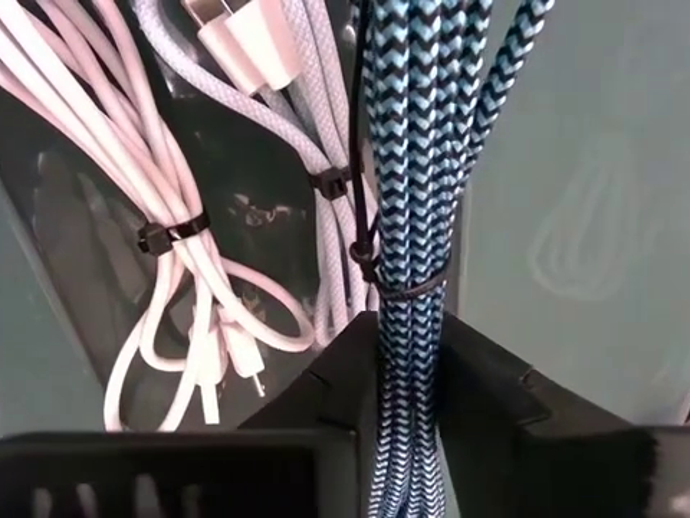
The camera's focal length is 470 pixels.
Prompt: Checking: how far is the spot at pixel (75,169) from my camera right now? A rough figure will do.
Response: 0.12 m

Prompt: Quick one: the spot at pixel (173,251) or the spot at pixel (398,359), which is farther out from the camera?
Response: The spot at pixel (173,251)

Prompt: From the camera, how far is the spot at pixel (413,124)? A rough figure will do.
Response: 0.07 m

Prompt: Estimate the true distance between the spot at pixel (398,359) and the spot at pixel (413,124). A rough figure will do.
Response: 0.04 m

